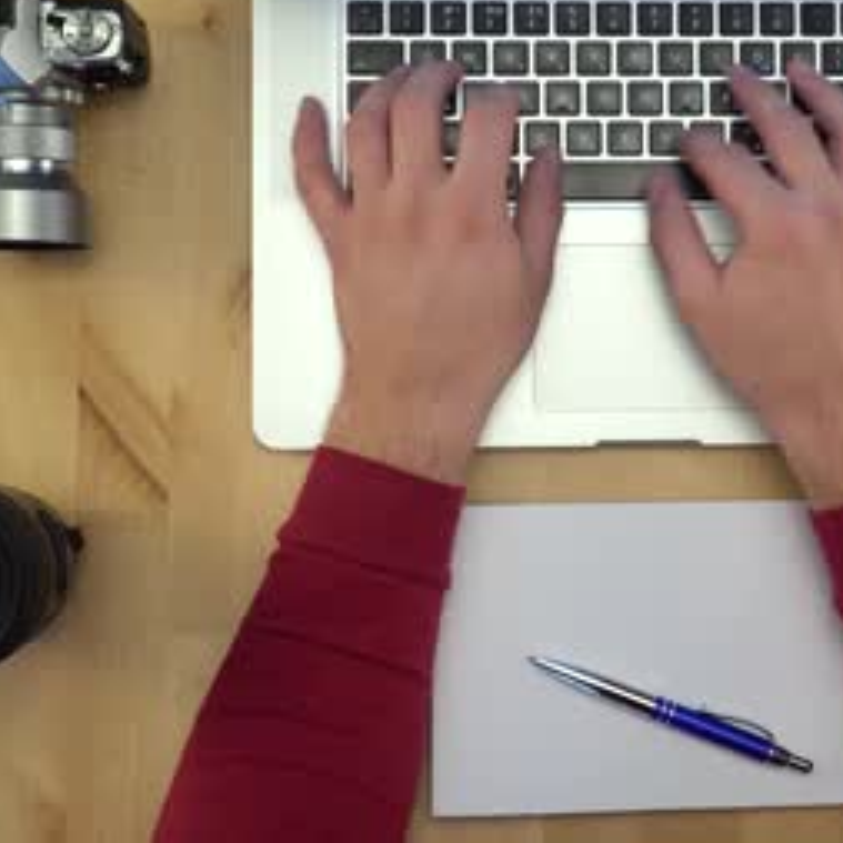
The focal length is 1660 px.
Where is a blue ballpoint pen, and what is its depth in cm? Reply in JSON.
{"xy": [678, 714], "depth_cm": 76.7}
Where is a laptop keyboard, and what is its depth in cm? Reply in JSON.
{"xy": [651, 58], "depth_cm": 76.8}
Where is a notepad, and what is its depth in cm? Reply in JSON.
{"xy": [644, 638], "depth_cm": 77.2}
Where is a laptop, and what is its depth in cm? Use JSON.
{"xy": [648, 48], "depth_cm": 76.8}
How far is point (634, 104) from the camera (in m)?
0.768
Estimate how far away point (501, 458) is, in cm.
78.2
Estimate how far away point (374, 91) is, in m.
0.760
